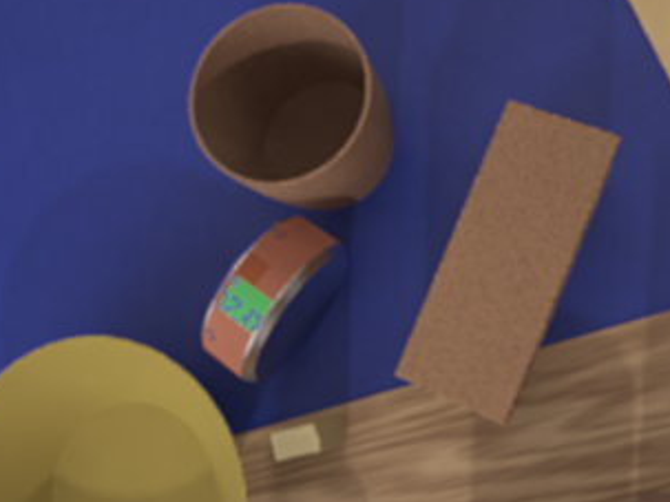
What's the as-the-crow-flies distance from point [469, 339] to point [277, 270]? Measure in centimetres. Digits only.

9.5

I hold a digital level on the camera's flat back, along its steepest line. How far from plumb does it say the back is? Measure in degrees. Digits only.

74

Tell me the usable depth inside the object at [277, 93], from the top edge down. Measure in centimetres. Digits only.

9.5

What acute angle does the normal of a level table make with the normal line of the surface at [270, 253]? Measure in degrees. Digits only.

29

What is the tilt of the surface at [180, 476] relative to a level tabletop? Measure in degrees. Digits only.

0

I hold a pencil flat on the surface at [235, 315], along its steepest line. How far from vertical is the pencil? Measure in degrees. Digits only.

71

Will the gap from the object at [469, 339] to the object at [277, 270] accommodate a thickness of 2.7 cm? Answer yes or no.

Yes

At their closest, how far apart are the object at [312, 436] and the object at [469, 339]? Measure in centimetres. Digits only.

4.9

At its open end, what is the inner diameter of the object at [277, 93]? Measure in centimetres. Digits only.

8.6

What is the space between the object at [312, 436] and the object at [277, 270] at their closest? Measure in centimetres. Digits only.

2.7

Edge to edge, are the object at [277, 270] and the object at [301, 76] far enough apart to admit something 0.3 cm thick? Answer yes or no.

Yes

